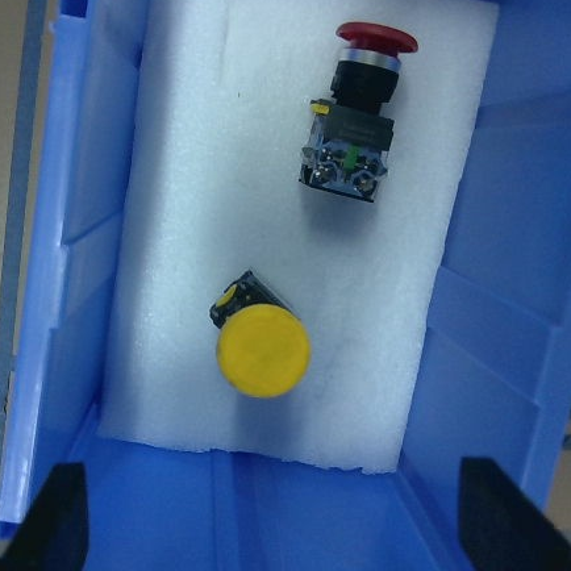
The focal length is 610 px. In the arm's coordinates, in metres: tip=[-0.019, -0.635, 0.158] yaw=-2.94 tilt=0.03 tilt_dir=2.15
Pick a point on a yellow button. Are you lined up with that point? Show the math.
Yellow button: pixel (262, 353)
Where the gripper would land: (250, 369)
Error right in the image ≈ 0.005 m
Error up in the image ≈ 0.006 m
Image right, in the arm's axes = (cos(yaw), sin(yaw)) = (cos(-2.94), sin(-2.94)) = (-0.980, -0.200)
Image up, in the arm's axes = (-sin(yaw), cos(yaw)) = (0.200, -0.980)
Move = error right · image right + error up · image up = 0.005 · (-0.980, -0.200) + 0.006 · (0.200, -0.980) = (-0.004, -0.007) m
New position = tip + move = (-0.019, -0.635) + (-0.004, -0.007) = (-0.023, -0.642) m
Distance to move = √((-0.004)² + (-0.007)²) = 0.008 m
Lined up (within 0.02 m)? 0.008 < 0.02, so yes
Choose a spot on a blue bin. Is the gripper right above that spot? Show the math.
Blue bin: pixel (59, 269)
Where the gripper would land: (250, 369)
Error right in the image ≈ -0.067 m
Error up in the image ≈ 0.047 m
Image right, in the arm's axes = (cos(yaw), sin(yaw)) = (cos(-2.94), sin(-2.94)) = (-0.980, -0.200)
Image up, in the arm's axes = (-sin(yaw), cos(yaw)) = (0.200, -0.980)
Move = error right · image right + error up · image up = -0.067 · (-0.980, -0.200) + 0.047 · (0.200, -0.980) = (0.075, -0.033) m
New position = tip + move = (-0.019, -0.635) + (0.075, -0.033) = (0.056, -0.668) m
Distance to move = √(0.075² + (-0.033)²) = 0.082 m
Lined up (within 0.02 m)? 0.082 ≥ 0.02, so no
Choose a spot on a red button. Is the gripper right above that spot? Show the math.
Red button: pixel (359, 111)
Where the gripper would land: (250, 369)
Error right in the image ≈ 0.055 m
Error up in the image ≈ 0.105 m
Image right, in the arm's axes = (cos(yaw), sin(yaw)) = (cos(-2.94), sin(-2.94)) = (-0.980, -0.200)
Image up, in the arm's axes = (-sin(yaw), cos(yaw)) = (0.200, -0.980)
Move = error right · image right + error up · image up = 0.055 · (-0.980, -0.200) + 0.105 · (0.200, -0.980) = (-0.033, -0.114) m
New position = tip + move = (-0.019, -0.635) + (-0.033, -0.114) = (-0.052, -0.749) m
Distance to move = √((-0.033)² + (-0.114)²) = 0.119 m
Lined up (within 0.02 m)? 0.119 ≥ 0.02, so no
